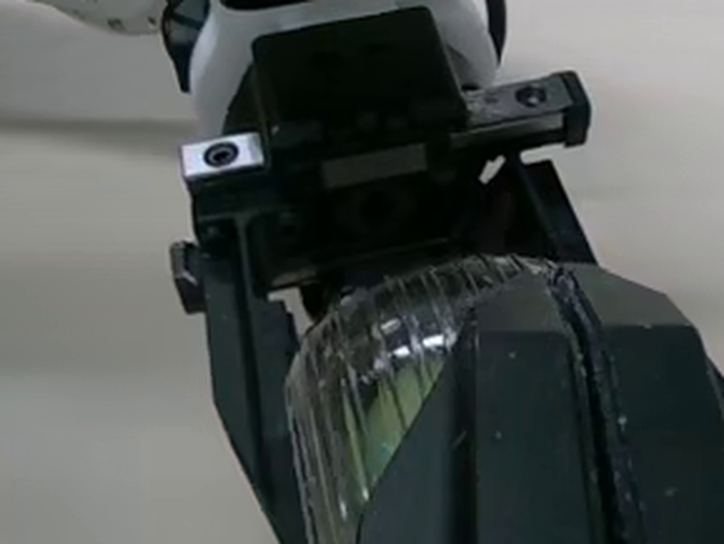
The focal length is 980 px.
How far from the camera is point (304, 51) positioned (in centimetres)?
17.3

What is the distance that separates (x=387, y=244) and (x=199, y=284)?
35 millimetres

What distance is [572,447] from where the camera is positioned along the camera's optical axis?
2.54 inches

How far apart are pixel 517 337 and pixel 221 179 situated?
0.11 metres

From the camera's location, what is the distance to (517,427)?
0.07m

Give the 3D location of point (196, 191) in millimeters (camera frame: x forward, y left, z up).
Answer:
(172, 28, 14)

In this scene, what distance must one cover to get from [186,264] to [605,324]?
0.421 feet

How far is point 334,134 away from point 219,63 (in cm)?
3.5

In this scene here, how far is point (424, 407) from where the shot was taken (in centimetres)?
7.2

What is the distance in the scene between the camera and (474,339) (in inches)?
2.88

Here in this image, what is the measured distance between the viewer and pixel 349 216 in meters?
0.18

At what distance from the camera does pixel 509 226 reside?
0.618 feet

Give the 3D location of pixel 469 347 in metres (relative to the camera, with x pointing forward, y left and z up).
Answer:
(0.073, -0.008, -0.006)

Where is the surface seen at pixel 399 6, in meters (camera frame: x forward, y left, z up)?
(0.177, -0.007, 0.049)

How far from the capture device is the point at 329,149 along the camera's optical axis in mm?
165

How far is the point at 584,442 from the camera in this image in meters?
0.07
